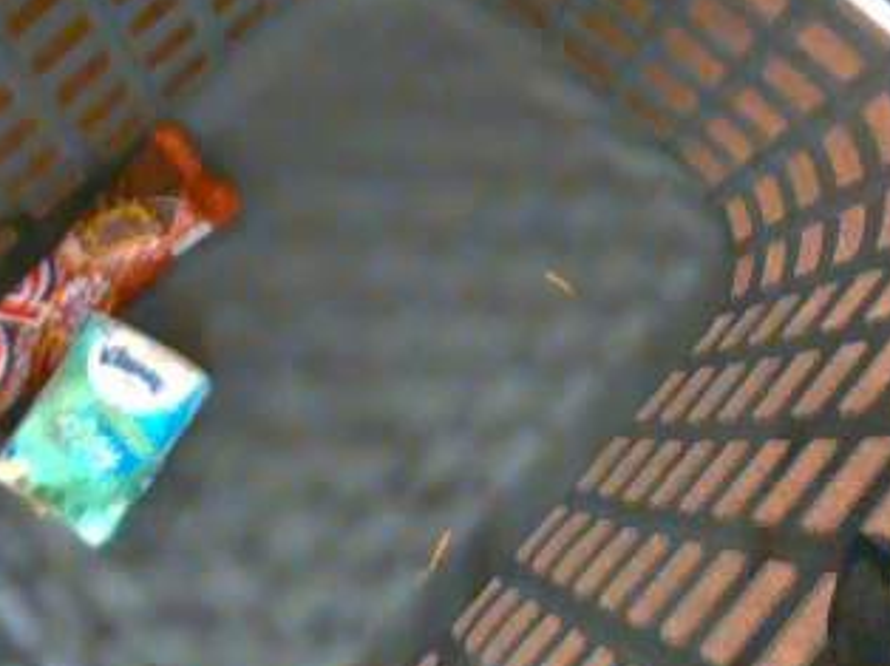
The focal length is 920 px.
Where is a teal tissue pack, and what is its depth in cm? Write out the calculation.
Location: (106, 429)
Opposite edges: (45, 514), (158, 341)
Size in pixels = sqrt((158 - 45)^2 + (514 - 341)^2) = 207 px
Physical size ≈ 7.6 cm
Depth = focal length * physical size / size in pixels = 920 * 7.6 / 207 = 33.8 cm
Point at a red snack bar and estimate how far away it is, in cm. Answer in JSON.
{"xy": [43, 335], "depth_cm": 36.8}
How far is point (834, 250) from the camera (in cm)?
31.7
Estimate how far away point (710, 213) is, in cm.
40.0
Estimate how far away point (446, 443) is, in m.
0.38
